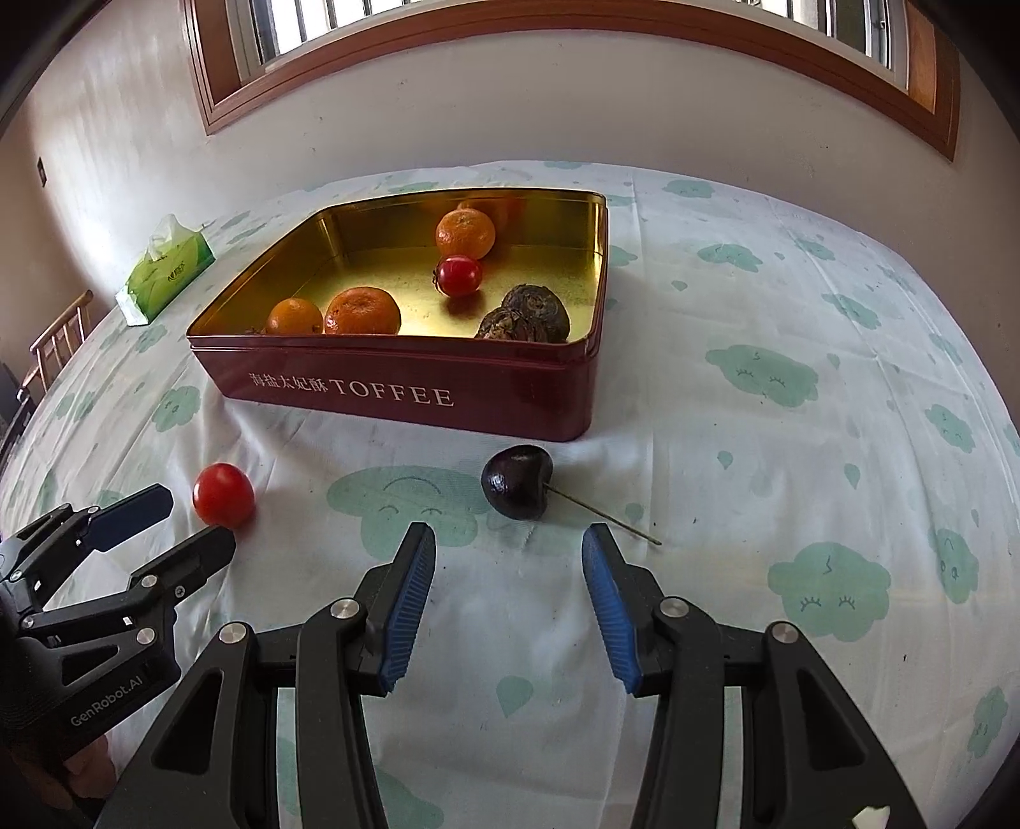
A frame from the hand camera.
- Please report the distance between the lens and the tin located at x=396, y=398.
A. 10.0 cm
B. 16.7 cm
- B
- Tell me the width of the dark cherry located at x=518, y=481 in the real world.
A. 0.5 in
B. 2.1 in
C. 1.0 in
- C
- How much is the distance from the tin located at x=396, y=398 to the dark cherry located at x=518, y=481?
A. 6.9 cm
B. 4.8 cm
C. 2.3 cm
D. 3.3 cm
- A
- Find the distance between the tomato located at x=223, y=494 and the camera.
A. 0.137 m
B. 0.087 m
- A
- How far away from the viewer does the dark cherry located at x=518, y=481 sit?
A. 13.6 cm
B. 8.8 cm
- A
